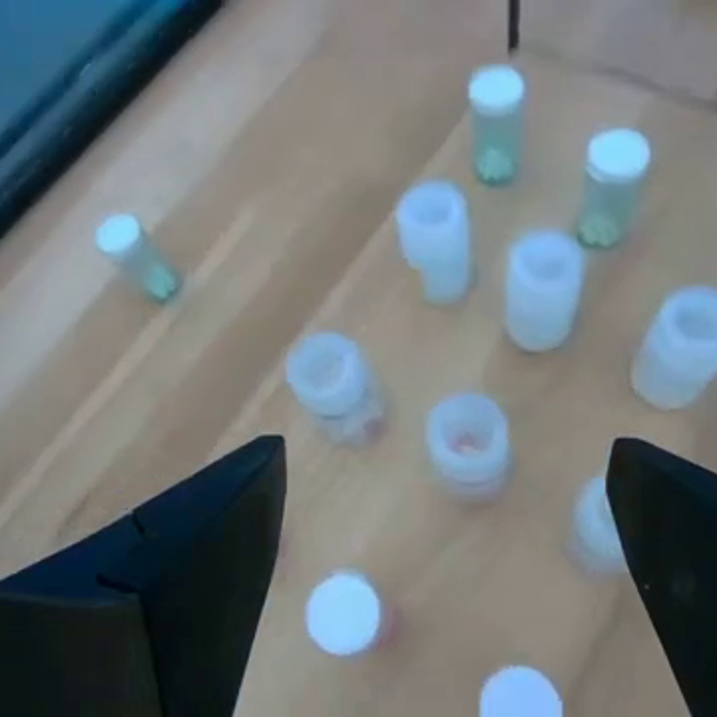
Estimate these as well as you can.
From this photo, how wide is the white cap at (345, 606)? 1.0 inches
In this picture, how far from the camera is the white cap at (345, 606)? 8.8 inches
